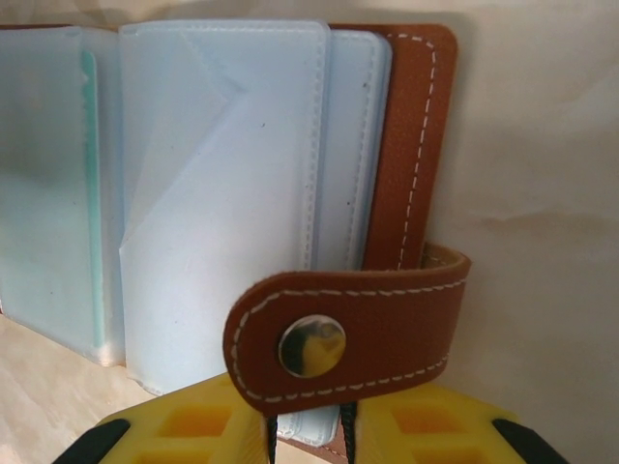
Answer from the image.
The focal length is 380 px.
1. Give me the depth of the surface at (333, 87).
Around 7.2 cm.
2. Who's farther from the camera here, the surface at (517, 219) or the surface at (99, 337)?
The surface at (99, 337) lies farther out.
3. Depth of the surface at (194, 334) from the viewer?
9.9 cm, roughly.
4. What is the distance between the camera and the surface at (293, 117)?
It's roughly 7.5 cm from the lens.
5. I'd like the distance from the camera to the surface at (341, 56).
7.0 cm, roughly.
